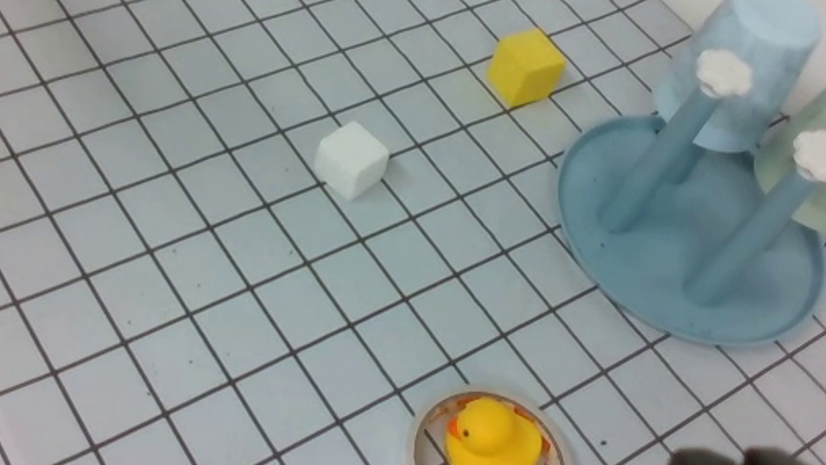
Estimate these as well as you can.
**If the picture were mirrored top-to-bottom, would the yellow duck then sit nearer the top edge than the yellow block located at (528,64)?
[1] no
[2] yes**
[2] yes

**In a coordinate system for this image where y increases upward, would the yellow block located at (528,64) get a lower y value than the yellow duck?
[1] no
[2] yes**
[1] no

